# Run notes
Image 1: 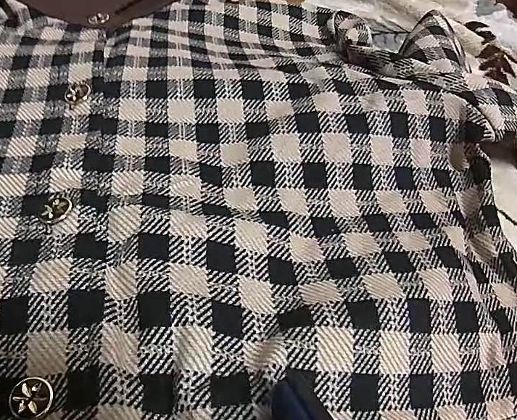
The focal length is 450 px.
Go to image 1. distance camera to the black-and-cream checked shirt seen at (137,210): 17.4 cm.
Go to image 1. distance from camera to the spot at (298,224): 20.0 cm.
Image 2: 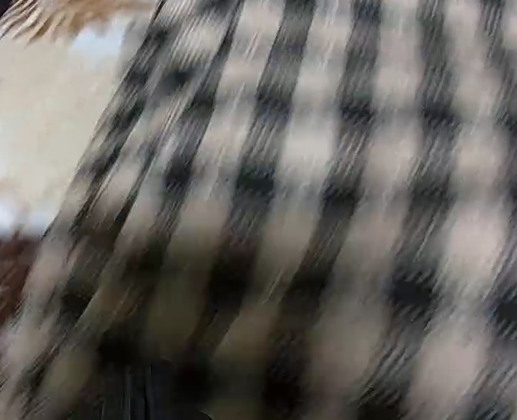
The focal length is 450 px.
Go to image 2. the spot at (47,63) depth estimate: 27.2 cm.
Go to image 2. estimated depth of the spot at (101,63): 26.9 cm.
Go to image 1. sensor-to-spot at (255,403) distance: 12.1 cm.
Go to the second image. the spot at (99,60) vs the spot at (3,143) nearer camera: The spot at (3,143).
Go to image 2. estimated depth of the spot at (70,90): 25.5 cm.
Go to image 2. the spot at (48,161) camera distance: 22.3 cm.
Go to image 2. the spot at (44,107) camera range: 24.8 cm.
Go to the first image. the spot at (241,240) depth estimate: 17.9 cm.
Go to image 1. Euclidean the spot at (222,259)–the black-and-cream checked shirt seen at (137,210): 4.0 cm.
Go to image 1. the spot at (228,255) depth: 16.9 cm.
